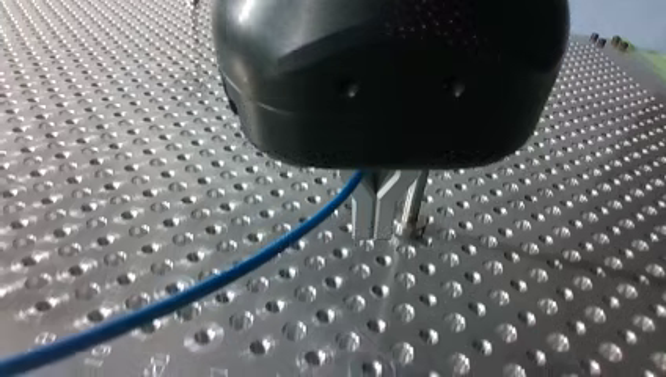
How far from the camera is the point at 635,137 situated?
37.5cm

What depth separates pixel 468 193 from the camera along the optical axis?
273 millimetres

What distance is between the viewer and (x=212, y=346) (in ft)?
0.546

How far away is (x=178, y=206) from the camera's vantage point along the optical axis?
0.765 feet

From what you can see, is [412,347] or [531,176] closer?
[412,347]

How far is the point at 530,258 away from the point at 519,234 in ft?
0.060

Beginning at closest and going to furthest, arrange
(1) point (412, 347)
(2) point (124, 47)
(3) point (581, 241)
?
(1) point (412, 347)
(3) point (581, 241)
(2) point (124, 47)

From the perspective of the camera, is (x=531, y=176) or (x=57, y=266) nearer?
(x=57, y=266)

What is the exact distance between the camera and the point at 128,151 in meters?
0.271

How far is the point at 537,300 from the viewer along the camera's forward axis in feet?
0.670

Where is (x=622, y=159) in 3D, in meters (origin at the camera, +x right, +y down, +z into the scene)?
(0.201, -0.031, 0.339)

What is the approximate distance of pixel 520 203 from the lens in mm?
271

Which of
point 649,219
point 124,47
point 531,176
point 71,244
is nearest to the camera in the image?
point 71,244

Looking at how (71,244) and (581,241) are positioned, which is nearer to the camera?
(71,244)

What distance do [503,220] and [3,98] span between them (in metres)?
0.322

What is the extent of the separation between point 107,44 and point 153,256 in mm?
305

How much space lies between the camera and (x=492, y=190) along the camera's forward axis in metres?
0.280

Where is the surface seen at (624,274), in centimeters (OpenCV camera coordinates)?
(13.5, 3.3, 22.6)

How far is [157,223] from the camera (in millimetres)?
220

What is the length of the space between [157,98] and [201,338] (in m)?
0.225

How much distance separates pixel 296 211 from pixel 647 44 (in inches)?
28.12

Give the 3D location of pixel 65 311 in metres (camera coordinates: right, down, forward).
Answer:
(-0.098, 0.039, 0.172)

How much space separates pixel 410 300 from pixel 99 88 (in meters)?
0.275
